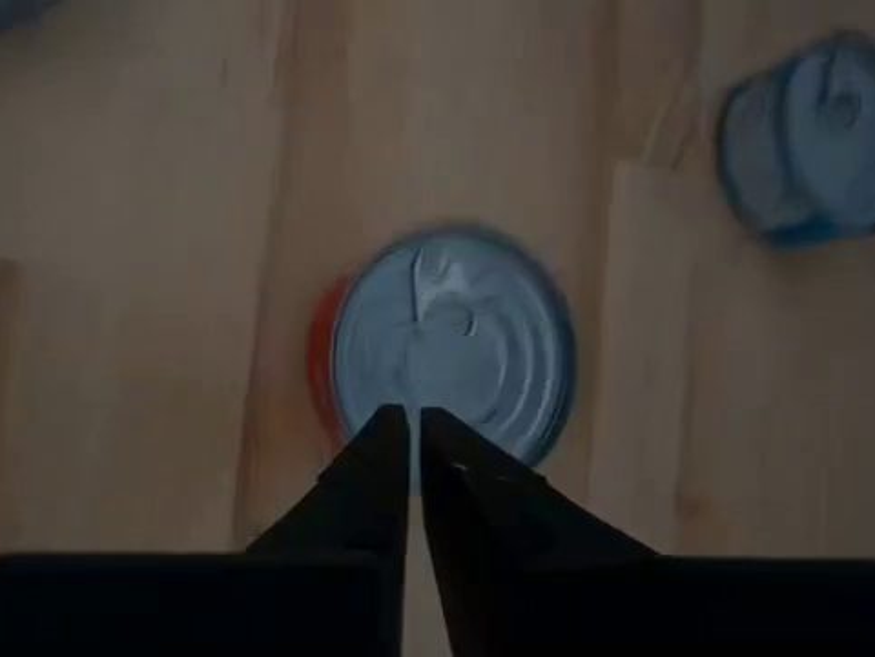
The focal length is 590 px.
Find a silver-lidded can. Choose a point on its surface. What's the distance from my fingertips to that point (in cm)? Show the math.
Where the fingertips would meet: at (421, 436), depth ≈ 11.0 cm
Silver-lidded can: at (819, 139), depth ≈ 24.7 cm
Ahead = object depth - fingertip depth = 24.7 - 11.0 = 13.7 cm
Right of the fingertips ≈ 18.1 cm
Down from the fingertips ≈ -10.1 cm
Distance = √(ahead² + right² + down²) = √(13.7² + 18.1² + (-10.1)²) = 24.8 cm
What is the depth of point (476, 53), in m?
0.227
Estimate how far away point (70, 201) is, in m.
0.177
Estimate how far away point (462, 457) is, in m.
0.082
